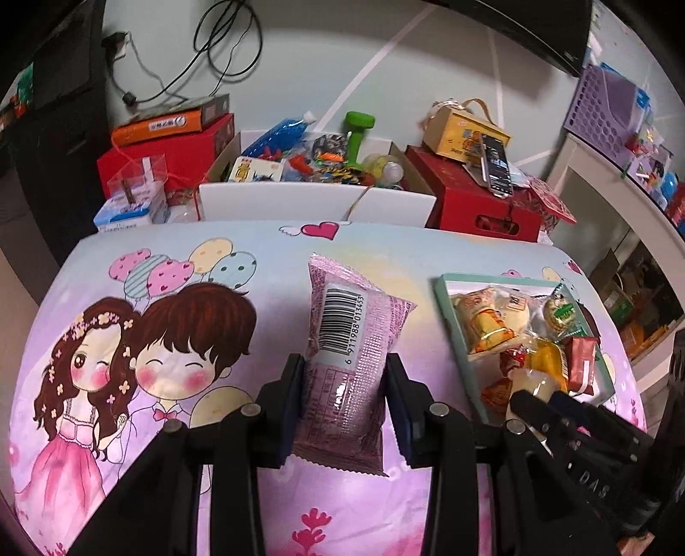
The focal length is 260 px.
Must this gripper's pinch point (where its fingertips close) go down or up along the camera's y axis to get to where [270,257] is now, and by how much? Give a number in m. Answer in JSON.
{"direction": "up", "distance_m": 0.082}

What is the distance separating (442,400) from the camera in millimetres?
236

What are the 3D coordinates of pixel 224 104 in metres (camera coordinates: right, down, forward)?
(-0.278, -0.454, 0.461)

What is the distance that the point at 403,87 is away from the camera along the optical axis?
0.499m

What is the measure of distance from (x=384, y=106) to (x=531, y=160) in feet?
1.834

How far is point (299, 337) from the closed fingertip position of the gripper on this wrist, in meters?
0.138

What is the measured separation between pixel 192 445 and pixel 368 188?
1.358 ft

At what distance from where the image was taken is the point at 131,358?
0.665ft

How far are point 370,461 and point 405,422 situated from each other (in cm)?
5.0

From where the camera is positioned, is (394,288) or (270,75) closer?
(394,288)

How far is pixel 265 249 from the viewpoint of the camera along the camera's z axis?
0.332 meters

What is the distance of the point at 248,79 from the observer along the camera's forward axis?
449 millimetres

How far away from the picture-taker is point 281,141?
528 millimetres

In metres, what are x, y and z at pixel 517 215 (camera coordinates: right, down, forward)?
(0.422, -0.190, 0.508)

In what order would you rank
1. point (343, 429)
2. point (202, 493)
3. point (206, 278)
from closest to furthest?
point (343, 429) → point (202, 493) → point (206, 278)

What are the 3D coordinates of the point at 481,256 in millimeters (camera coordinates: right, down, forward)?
(244, -66, 408)

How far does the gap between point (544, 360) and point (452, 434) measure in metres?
0.278

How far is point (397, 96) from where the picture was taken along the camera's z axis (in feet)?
1.709

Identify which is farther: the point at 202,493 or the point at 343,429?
the point at 202,493

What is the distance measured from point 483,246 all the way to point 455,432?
0.445 meters

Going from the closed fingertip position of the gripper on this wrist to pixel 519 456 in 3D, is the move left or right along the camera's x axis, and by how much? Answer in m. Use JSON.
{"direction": "right", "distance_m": 0.051}

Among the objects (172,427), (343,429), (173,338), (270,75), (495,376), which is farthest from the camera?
(270,75)

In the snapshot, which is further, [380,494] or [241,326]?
[241,326]

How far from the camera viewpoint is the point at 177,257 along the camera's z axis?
30.0 centimetres

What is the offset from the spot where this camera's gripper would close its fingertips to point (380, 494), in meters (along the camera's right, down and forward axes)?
(0.033, 0.134, 0.042)

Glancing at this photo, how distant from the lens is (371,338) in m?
0.114

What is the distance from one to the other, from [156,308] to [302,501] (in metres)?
0.251
